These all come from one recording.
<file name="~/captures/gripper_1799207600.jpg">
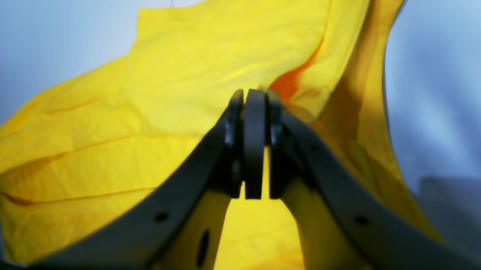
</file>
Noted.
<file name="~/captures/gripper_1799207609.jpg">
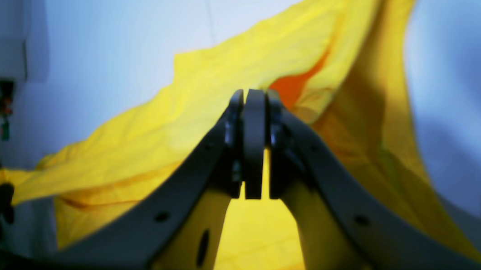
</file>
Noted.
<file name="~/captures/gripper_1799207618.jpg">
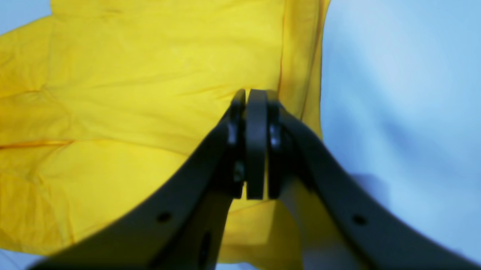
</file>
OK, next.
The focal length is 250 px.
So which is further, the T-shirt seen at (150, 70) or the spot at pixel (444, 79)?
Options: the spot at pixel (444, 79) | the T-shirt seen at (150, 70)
the T-shirt seen at (150, 70)
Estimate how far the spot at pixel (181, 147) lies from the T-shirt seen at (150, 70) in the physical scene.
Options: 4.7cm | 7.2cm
7.2cm
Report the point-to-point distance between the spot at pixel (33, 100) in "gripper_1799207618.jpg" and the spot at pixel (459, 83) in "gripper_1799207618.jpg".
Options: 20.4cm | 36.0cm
36.0cm
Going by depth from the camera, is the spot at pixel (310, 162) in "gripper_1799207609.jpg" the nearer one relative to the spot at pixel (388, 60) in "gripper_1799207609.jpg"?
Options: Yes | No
Yes
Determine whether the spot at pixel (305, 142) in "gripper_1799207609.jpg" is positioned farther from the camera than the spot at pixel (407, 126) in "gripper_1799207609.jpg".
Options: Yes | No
No
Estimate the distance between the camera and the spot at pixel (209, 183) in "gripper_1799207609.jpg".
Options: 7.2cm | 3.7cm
7.2cm
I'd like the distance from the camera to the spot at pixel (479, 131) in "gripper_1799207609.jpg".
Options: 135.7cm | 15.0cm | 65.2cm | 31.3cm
15.0cm
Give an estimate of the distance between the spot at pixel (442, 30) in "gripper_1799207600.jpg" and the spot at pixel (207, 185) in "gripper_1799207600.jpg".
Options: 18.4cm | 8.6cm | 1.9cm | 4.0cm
18.4cm
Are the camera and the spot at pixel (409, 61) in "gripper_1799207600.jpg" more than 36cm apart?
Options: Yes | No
No
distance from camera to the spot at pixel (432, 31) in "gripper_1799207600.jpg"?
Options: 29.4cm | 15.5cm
15.5cm
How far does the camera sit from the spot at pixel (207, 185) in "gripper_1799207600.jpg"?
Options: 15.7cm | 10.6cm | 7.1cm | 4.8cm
7.1cm
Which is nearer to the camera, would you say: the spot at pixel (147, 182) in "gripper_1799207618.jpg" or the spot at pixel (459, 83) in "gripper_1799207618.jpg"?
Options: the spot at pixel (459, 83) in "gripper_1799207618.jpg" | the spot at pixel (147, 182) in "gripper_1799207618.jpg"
the spot at pixel (459, 83) in "gripper_1799207618.jpg"
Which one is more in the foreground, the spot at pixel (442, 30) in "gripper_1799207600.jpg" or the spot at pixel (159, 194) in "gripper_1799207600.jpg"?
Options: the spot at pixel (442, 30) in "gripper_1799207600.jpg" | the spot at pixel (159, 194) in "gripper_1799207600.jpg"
the spot at pixel (159, 194) in "gripper_1799207600.jpg"
